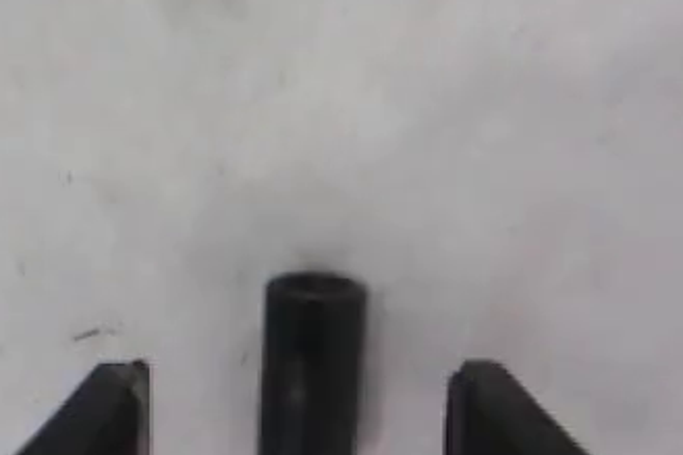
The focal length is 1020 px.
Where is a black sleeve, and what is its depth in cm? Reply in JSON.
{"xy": [312, 379], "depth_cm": 19.7}
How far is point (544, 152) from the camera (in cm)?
21.3
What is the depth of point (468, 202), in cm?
21.3
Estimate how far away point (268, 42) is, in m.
0.21
